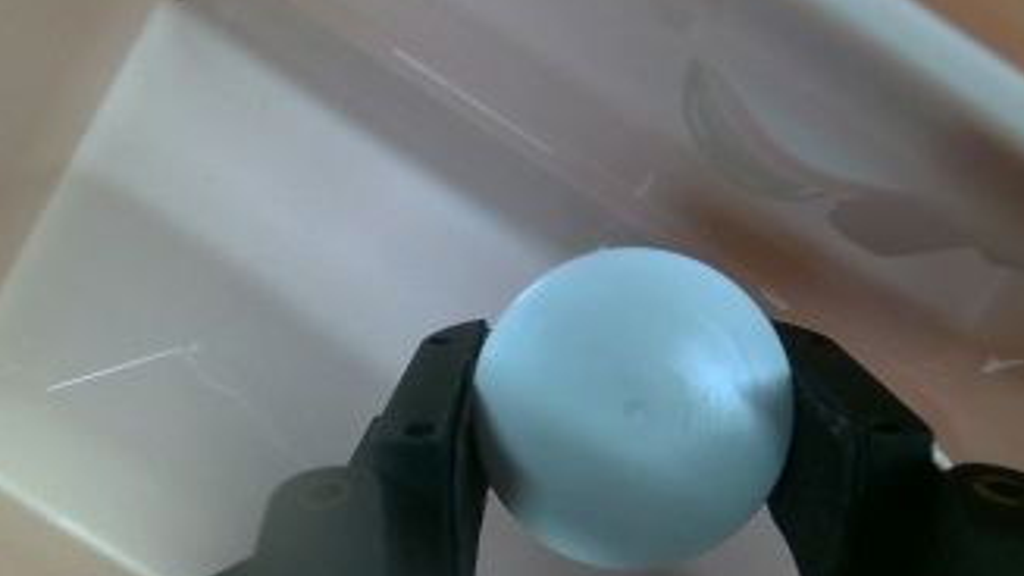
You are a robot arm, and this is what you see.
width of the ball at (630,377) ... 0.040 meters.
